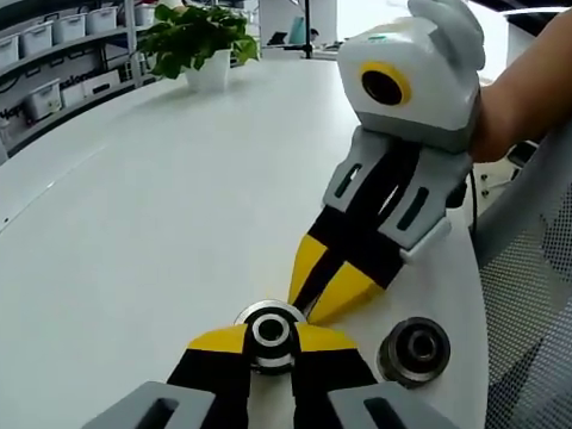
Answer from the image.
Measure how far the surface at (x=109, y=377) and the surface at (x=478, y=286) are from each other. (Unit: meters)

0.276

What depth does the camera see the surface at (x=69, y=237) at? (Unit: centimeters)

19.5

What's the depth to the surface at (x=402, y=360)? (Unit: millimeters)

107

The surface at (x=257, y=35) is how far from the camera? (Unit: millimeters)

3744

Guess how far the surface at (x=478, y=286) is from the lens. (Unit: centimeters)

15.7

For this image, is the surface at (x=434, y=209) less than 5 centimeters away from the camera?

No

